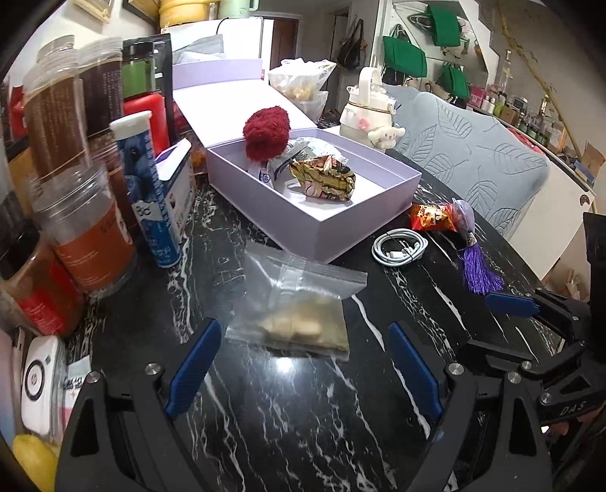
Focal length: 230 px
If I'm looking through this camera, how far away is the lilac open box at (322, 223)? Roughly 18.2 cm
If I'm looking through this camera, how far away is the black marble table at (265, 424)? Roughly 12.2 cm
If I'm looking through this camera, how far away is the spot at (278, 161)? Roughly 30.5 cm
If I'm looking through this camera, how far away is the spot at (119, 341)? Roughly 14.2 cm
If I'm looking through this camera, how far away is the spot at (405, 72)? Roughly 136.9 cm
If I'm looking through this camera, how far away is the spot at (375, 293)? Roughly 20.8 cm
